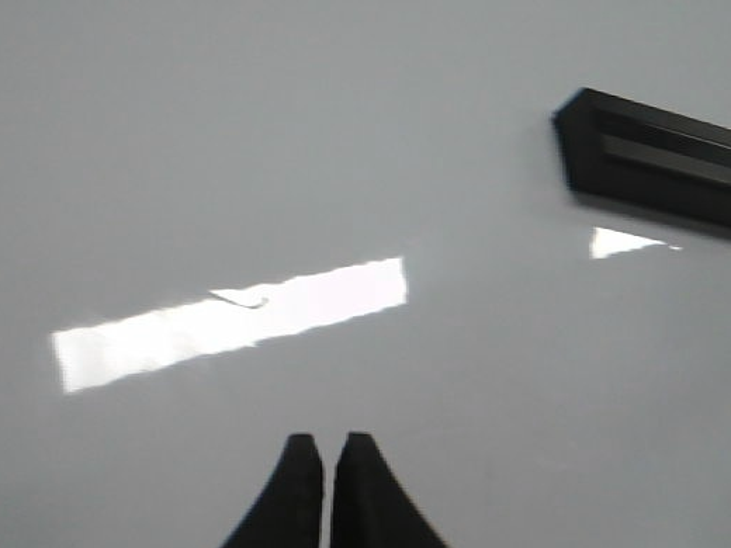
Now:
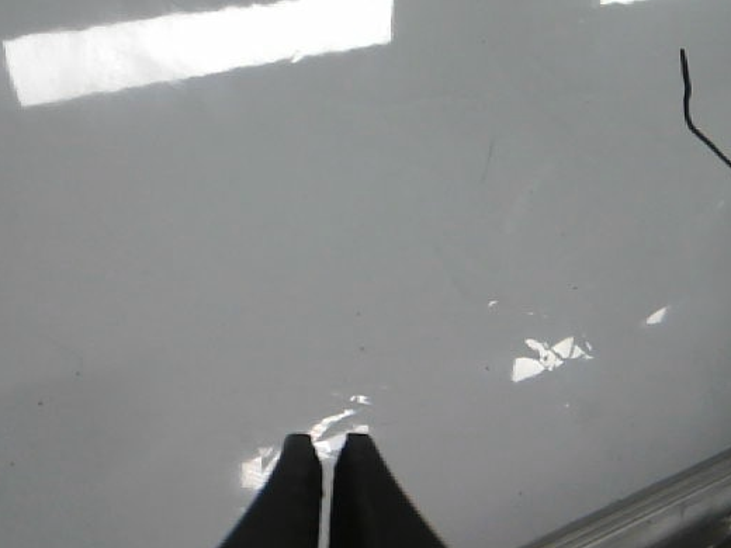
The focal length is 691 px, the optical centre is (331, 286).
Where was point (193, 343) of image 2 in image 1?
out of view
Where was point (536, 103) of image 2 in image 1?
[516, 429]
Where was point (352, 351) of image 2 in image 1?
out of view
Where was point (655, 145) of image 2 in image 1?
[633, 454]
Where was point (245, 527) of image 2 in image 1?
on the gripper
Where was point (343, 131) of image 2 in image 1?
hidden
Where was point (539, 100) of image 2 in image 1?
[518, 426]
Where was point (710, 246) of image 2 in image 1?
[708, 547]
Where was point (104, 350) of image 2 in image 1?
out of view
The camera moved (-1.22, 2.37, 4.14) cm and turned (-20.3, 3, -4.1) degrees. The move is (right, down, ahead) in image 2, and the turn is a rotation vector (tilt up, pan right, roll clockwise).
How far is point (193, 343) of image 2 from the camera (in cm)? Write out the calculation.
In image 1: out of view, so can't triangulate
Depth by eye ~ 17.7 cm
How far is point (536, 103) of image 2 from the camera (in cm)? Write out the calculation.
In image 1: (516, 429)
Lens distortion: small
Without the rotation = (516, 429) rotated by (20.3, -3, 4.1) degrees = (474, 193)
Parallax in y = 193 - 103 = 90 px
Pixels from centre = 193 - 286 = -93 px
Depth = (focal length * move down - pixels from centre * move ahead) / parallax = (691 * 2.37 - (-93) * 4.14) / 90 = (1637.67 - (-385.02)) / 90 = 2022.69 / 90 = 22.5 cm
